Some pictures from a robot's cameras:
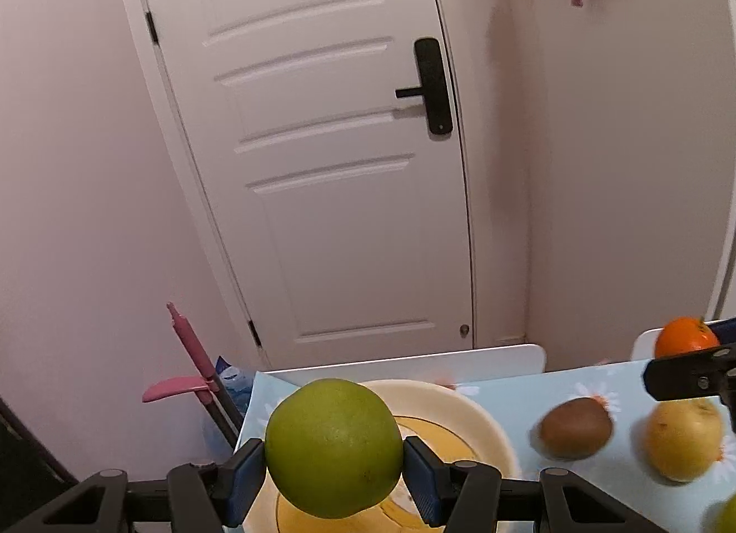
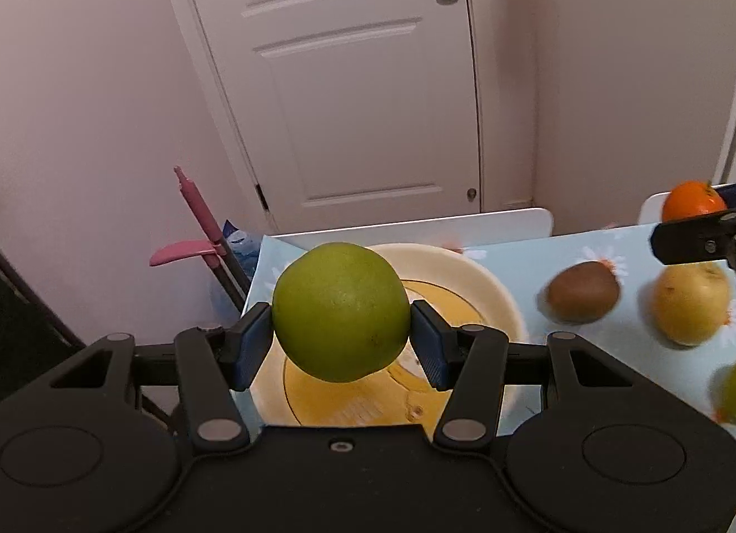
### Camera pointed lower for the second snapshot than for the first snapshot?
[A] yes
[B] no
A

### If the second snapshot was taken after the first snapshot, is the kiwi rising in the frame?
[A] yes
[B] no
A

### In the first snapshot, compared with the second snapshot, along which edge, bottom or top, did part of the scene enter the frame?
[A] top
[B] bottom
A

